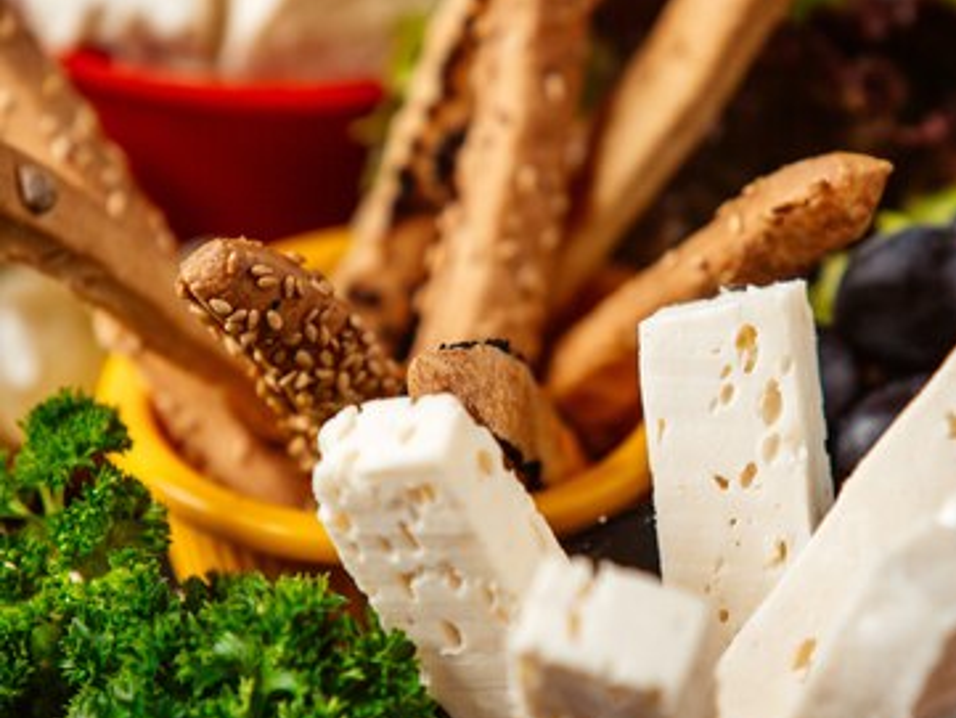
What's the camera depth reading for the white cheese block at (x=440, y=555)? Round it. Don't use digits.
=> forty centimetres
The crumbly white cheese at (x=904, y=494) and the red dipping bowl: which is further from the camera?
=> the red dipping bowl
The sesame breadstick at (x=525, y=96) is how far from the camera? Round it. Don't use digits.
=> fifty-one centimetres
